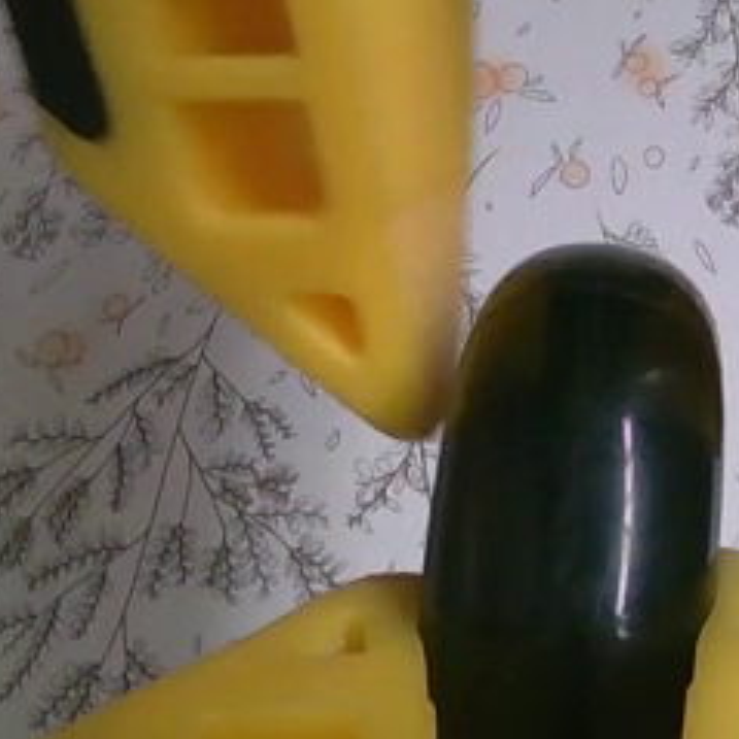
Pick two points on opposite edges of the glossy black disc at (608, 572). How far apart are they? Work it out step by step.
Actual span: about 1.9 cm
Edges: (425, 552), (713, 584)
Apparent span = sqrt((713 - 425)^2 + (584 - 552)^2) = 290 px
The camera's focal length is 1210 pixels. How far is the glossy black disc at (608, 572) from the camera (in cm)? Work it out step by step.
Depth = focal length * actual span / apparent span = 1210 * 1.9 / 290 = 7.9 cm
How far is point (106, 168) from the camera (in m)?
0.089
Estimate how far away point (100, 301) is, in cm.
33.6
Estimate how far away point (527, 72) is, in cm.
35.6
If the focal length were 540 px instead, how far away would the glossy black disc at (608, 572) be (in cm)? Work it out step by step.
Depth = focal length * actual span / apparent span = 540 * 1.9 / 290 = 3.5 cm
